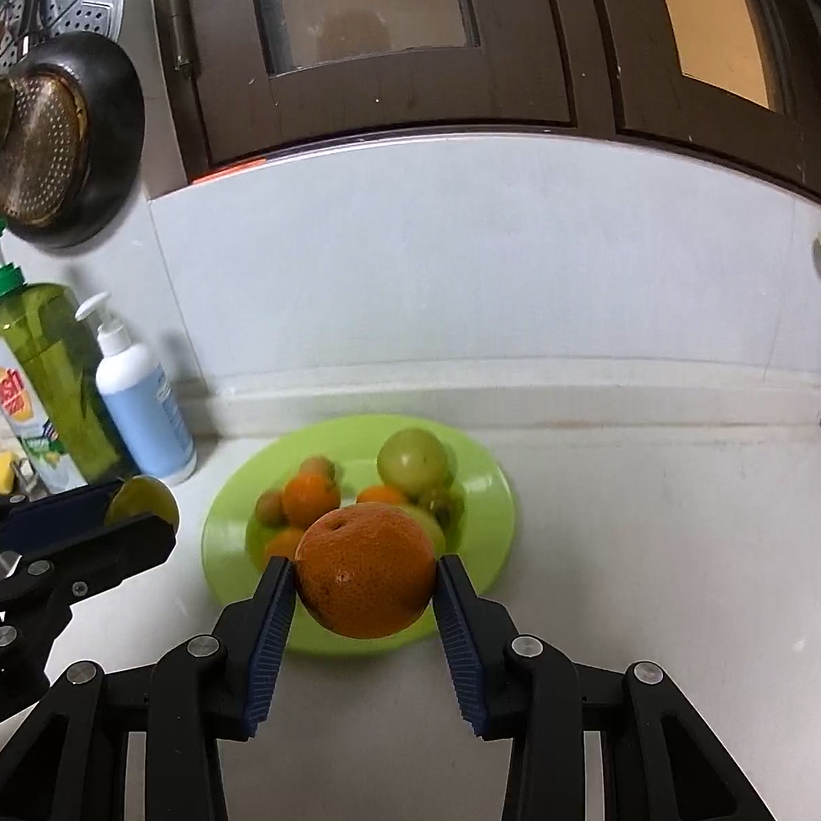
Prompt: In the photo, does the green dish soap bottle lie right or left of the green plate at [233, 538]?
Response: Left

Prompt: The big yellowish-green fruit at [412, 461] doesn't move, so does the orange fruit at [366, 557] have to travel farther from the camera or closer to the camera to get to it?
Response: Farther

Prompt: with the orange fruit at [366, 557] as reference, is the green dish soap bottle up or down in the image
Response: Up

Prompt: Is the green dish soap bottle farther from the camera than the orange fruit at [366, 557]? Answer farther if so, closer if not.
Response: Farther

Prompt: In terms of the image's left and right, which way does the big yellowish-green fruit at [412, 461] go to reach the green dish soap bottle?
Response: Left

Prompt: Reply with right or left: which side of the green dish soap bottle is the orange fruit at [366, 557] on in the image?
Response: Right

